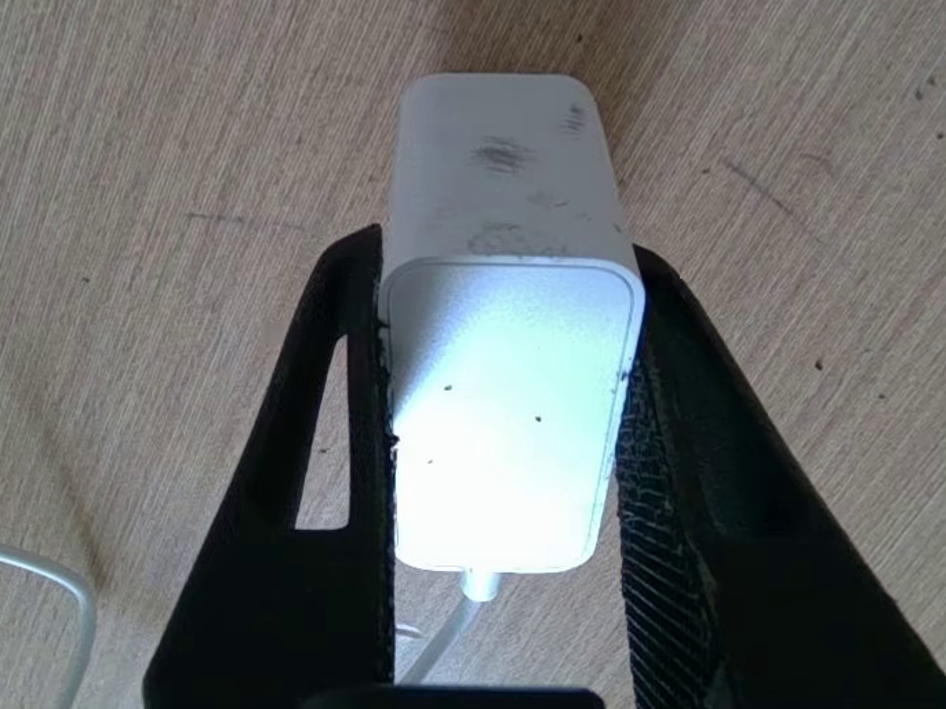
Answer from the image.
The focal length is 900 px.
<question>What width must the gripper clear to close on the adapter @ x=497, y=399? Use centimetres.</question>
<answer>3.0</answer>
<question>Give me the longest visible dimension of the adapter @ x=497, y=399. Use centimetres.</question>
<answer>7.0</answer>
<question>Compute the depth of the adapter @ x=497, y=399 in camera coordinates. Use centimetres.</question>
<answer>10.9</answer>
